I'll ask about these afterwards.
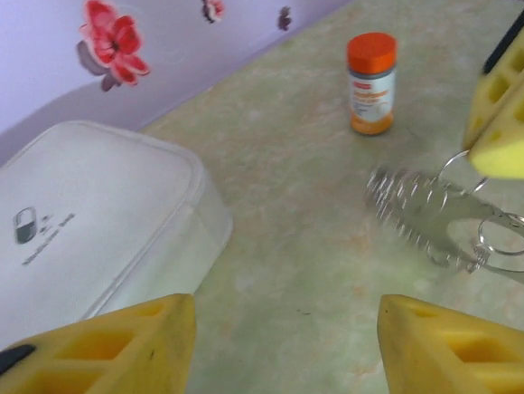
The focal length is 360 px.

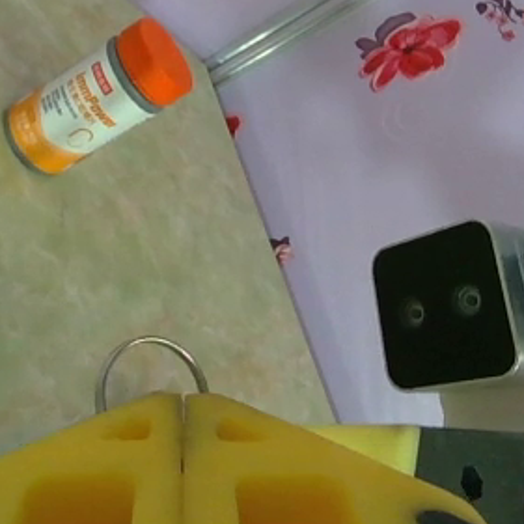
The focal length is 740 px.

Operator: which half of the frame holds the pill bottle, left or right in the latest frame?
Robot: left
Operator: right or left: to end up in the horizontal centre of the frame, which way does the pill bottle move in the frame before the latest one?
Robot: left
